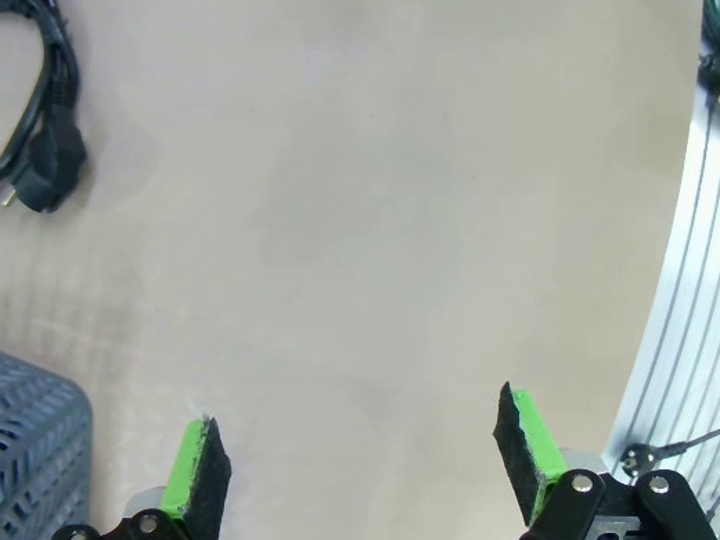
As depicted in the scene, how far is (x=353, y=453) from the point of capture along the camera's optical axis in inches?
10.38

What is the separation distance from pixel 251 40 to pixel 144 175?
0.294 feet

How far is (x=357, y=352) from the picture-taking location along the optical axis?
0.260m

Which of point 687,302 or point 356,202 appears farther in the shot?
point 687,302

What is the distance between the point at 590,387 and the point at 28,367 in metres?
0.328

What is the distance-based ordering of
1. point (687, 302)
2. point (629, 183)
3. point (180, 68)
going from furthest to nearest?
point (687, 302)
point (629, 183)
point (180, 68)

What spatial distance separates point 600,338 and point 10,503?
309mm

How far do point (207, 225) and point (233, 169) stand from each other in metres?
0.031

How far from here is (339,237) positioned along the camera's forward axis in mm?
254

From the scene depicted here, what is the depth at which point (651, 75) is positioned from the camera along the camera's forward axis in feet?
0.858

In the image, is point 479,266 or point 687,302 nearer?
point 479,266

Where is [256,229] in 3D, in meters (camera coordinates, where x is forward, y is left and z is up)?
(0.251, 0.052, 0.021)

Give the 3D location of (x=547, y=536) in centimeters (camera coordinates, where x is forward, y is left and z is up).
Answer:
(7.7, -3.3, -4.7)

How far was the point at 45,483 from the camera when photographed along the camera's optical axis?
185 millimetres

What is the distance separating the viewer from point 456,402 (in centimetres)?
26.6

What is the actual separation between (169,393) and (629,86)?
32.0cm

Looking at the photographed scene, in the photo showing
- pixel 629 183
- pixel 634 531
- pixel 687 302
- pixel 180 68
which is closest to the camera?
pixel 634 531

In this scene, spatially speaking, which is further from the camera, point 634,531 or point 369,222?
point 369,222

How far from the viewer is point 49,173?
20.7 cm

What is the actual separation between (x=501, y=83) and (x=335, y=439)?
0.214 m

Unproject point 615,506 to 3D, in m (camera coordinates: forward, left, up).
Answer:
(0.088, -0.054, -0.049)

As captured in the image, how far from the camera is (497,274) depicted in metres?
0.263

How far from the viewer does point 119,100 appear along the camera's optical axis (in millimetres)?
239
